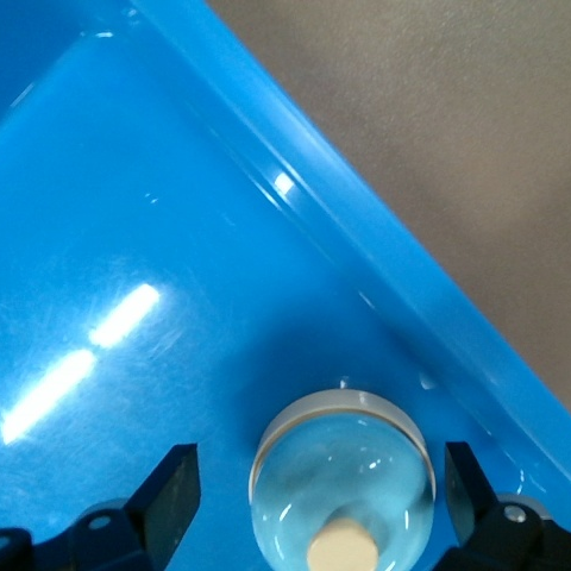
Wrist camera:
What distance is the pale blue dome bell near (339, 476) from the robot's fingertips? 3.0 centimetres.
